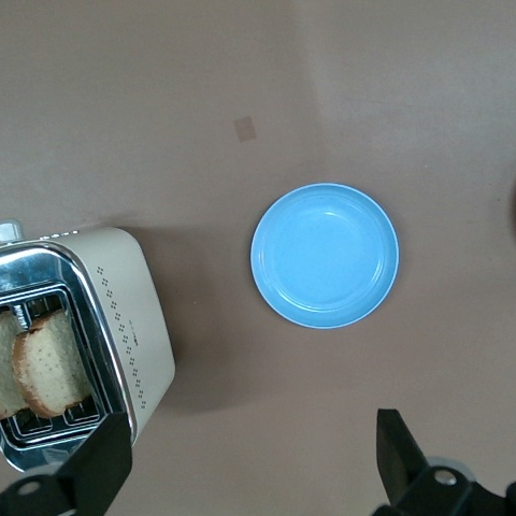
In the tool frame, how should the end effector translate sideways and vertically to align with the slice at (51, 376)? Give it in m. Left 0.221 m, then down 0.073 m
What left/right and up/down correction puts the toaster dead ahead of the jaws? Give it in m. Left 0.186 m, then up 0.029 m
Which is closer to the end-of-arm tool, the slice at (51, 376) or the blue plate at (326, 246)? The slice
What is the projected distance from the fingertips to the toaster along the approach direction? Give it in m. About 0.255 m
